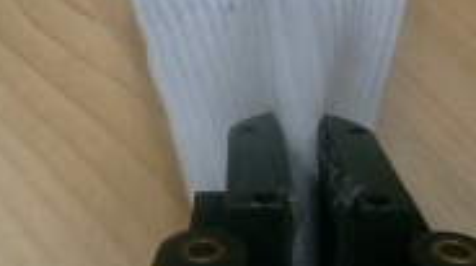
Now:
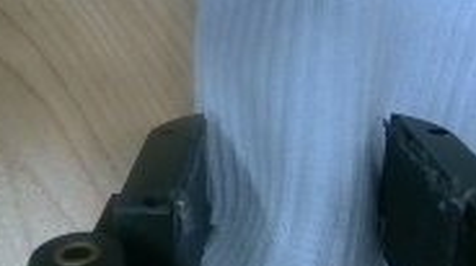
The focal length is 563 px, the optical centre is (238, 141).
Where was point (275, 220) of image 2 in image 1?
out of view
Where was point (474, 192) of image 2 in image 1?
on the gripper
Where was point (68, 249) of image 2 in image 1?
on the gripper
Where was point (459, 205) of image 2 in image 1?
on the gripper
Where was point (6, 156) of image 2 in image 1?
out of view
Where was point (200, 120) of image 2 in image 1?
on the gripper
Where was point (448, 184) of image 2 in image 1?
on the gripper
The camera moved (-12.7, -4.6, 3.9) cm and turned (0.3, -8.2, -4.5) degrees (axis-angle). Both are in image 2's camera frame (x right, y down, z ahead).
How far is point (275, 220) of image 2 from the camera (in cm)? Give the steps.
Same point in image 1: out of view, so can't triangulate
Estimated depth ≈ 8.6 cm
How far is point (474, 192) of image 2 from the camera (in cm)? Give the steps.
Same point in image 1: it moves with the camera, so can't triangulate
Estimated depth ≈ 6.7 cm
